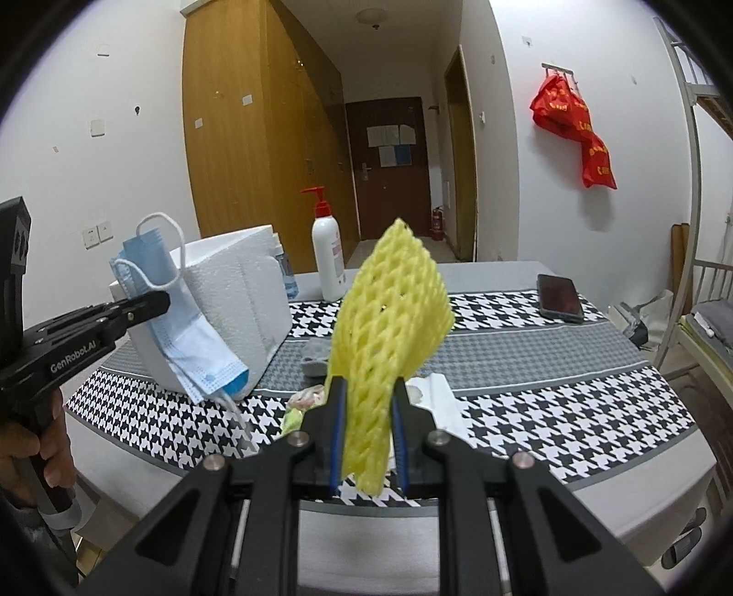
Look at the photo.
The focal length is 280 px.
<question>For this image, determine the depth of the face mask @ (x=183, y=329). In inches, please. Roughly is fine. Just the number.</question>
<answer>7</answer>
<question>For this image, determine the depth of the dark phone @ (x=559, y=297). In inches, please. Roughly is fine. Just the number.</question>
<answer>15</answer>
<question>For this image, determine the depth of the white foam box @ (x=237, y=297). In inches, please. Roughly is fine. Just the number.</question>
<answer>11</answer>
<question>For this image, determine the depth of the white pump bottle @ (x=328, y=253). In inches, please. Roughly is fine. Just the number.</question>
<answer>18</answer>
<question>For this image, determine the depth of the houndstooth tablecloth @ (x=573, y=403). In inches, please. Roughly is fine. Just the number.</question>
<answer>9</answer>
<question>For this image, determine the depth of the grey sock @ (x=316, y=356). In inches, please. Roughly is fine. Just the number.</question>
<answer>12</answer>
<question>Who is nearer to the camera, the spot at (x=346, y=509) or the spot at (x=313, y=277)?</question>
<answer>spot at (x=346, y=509)</answer>
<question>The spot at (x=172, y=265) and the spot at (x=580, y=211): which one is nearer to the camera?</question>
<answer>spot at (x=172, y=265)</answer>
